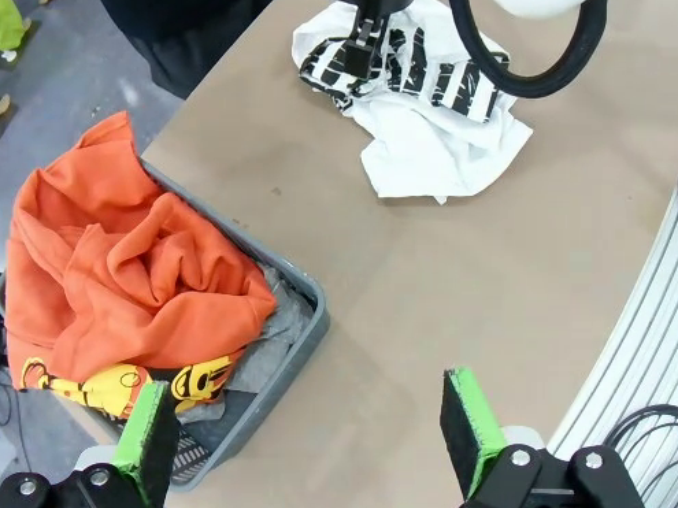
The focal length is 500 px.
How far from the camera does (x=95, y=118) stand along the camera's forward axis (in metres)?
1.682

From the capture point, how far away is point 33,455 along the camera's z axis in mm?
1407

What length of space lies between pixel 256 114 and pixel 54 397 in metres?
1.391

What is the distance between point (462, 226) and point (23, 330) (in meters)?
0.458

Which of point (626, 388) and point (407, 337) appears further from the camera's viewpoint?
point (626, 388)

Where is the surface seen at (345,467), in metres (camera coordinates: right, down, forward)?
(0.010, 0.223, 0.486)

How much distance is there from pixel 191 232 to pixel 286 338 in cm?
14.8

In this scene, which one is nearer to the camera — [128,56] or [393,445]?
[393,445]

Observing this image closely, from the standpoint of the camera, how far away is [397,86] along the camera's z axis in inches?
20.97

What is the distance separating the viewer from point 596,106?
0.546m

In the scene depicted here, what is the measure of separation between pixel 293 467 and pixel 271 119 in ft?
1.336

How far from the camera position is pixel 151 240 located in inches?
16.44

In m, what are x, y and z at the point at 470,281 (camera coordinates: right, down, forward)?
(0.140, 0.030, 0.517)

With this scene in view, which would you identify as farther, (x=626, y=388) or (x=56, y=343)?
(x=626, y=388)

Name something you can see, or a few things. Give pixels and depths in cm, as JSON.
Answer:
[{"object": "yellow graphic", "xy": [118, 389], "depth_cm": 38.8}]

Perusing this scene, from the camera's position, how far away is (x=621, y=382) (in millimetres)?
597

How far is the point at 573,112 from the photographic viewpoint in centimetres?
54.8

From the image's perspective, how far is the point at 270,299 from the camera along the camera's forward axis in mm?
437
